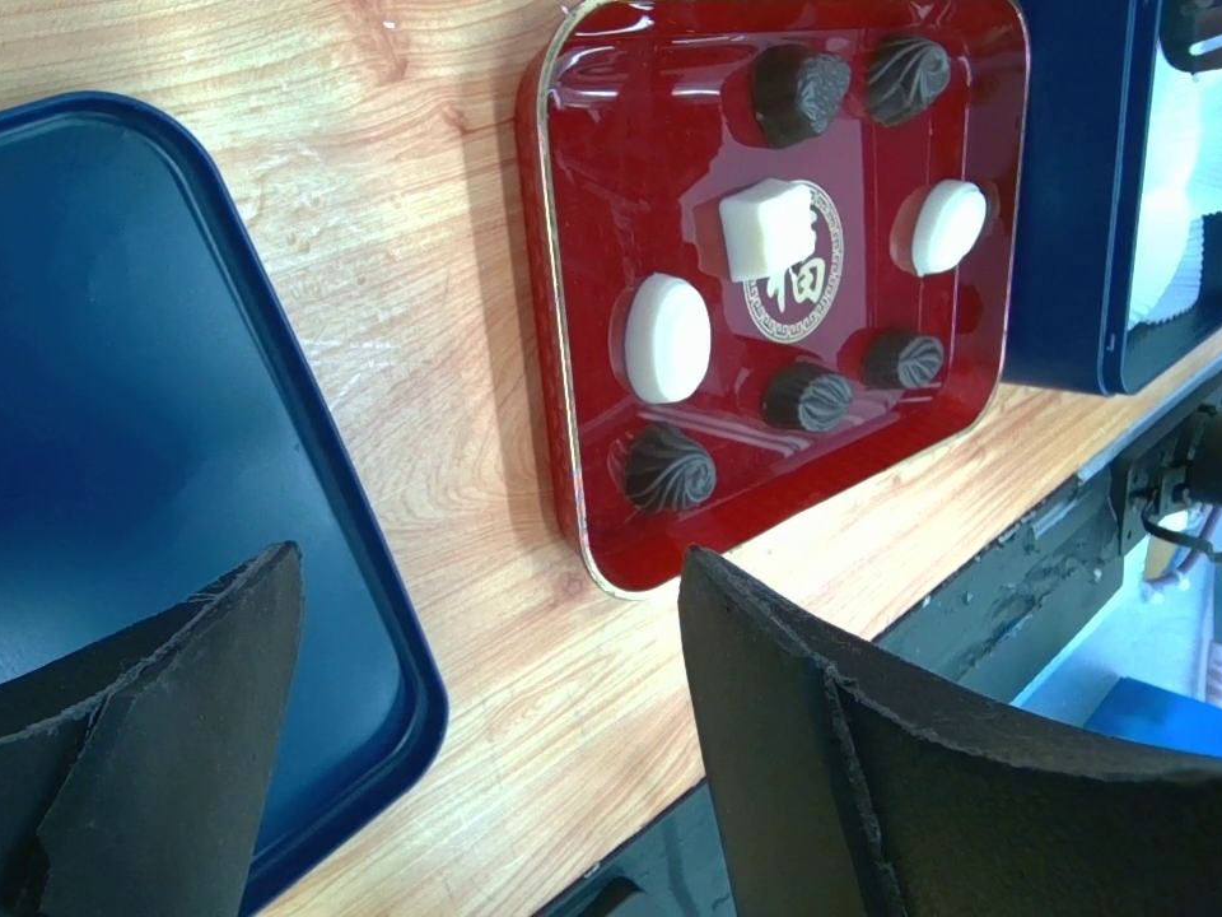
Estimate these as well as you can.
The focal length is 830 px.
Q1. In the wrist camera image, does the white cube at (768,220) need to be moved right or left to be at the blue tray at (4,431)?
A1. Left

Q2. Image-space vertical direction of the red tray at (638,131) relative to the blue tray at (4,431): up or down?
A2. Up

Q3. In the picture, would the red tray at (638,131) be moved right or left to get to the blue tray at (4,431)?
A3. Left

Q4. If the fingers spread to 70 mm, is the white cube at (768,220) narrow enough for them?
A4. Yep

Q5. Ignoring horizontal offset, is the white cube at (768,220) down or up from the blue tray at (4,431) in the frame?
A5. Up

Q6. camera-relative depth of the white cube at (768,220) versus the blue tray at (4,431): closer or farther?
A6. Farther

